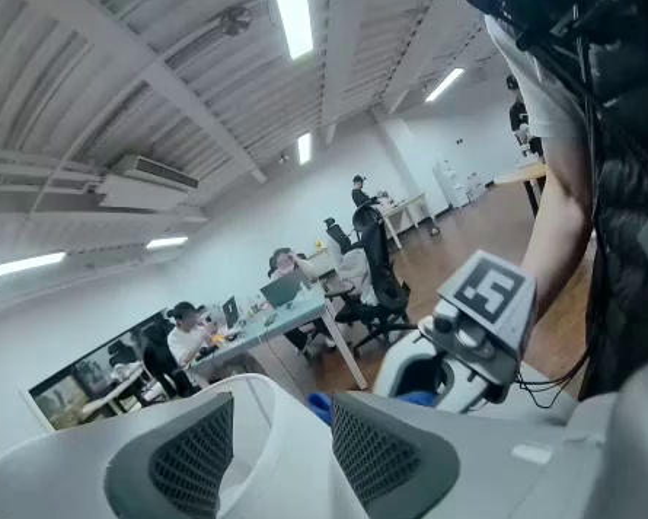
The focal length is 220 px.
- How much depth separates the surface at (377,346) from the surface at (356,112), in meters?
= 2.52
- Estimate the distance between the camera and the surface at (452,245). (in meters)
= 3.30
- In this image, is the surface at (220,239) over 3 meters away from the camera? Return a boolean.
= true
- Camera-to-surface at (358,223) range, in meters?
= 1.56
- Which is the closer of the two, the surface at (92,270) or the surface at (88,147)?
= surface at (88,147)
